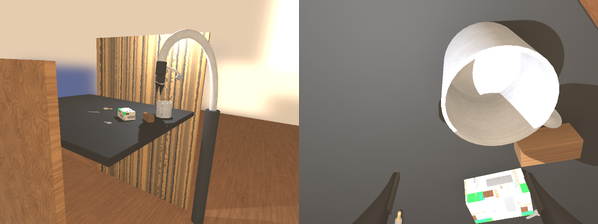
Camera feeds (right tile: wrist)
> How do the box located at (x=498, y=196) and the block located at (x=549, y=145) compare, which is closer to the camera?
The block
> Depth reading at pixel (x=438, y=142) in millimeters?
274 millimeters
> The mug located at (x=497, y=87) is how far from the camera in millimeters?
220 millimeters
> is the camera less than 700 millimeters away from the plug located at (x=398, y=219)
(Y/N)
Y
> I'm trying to tell which is farther from the camera, the key located at (x=534, y=215) or pixel (x=314, y=14).
The key located at (x=534, y=215)
> In this picture, how far from the camera is pixel (x=576, y=98) in millimeters?
232 millimeters
> Can you tell how far pixel (x=410, y=186) is from the camera in millimeters?
329 millimeters
